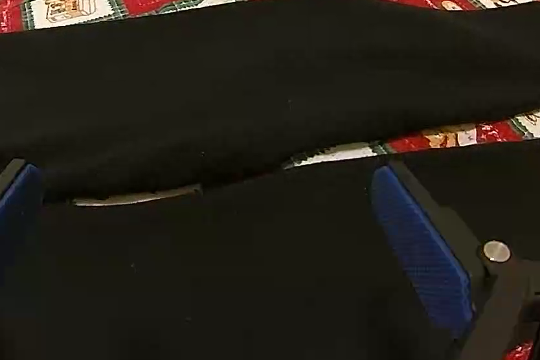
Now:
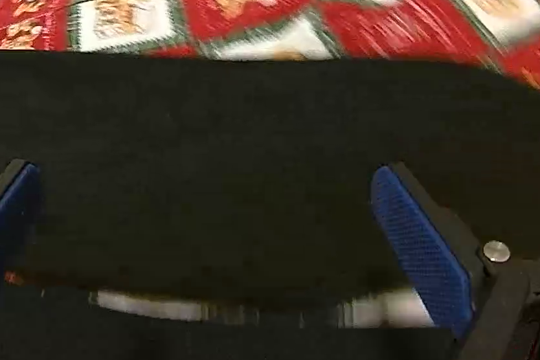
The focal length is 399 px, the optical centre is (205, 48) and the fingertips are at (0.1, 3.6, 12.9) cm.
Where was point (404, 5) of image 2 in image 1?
out of view
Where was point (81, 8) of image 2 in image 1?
[32, 5]
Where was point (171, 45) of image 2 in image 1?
[113, 18]
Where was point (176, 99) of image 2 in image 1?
[124, 52]
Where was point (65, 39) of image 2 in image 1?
[21, 27]
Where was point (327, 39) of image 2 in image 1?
out of view
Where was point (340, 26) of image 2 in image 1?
out of view
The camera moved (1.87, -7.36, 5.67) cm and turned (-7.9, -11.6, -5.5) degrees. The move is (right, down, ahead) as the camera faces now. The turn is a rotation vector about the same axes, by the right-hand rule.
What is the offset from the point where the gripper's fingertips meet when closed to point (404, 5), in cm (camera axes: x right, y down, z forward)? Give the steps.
In image 1: out of view, so can't triangulate
Depth by eye ≈ 25.8 cm
Right of the camera ≈ 14.1 cm
Down from the camera ≈ -3.1 cm
From the fingertips = (right, down, depth) − fingertips = (14.1, -3.1, 25.8) − (0.1, 3.6, 12.9) = (14.0, -6.7, 12.9) cm
Between the fingers? no
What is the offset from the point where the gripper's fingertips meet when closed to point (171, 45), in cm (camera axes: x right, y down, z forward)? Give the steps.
In image 1: (113, 18)
Lens distortion: small
Without the rotation = (113, 18) rotated by (7.9, 11.6, 5.5) degrees = (200, -42)
Shift in y = -42 − 45 = -87 px
Pixels from centre = -42 − 48 = -90 px
Depth = (focal length × move down − pixels from centre × move ahead) / shift = (399 × (-7.36) − (-90) × 5.67) / (-87) = (-2936.64 − (-510.3)) / (-87) = -2426.34 / (-87) = 27.9 cm
Right of the camera = (x − centre x) × depth / focal length = (171 − 205) × 27.9 / 399 = -2.4 cm
Down from the camera = (y − centre y) × depth / focal length = (45 − 48) × 27.9 / 399 = -0.2 cm
From the fingertips = (right, down, depth) − fingertips = (-2.4, -0.2, 27.9) − (0.1, 3.6, 12.9) = (-2.5, -3.8, 15.0) cm
Between the fingers? no
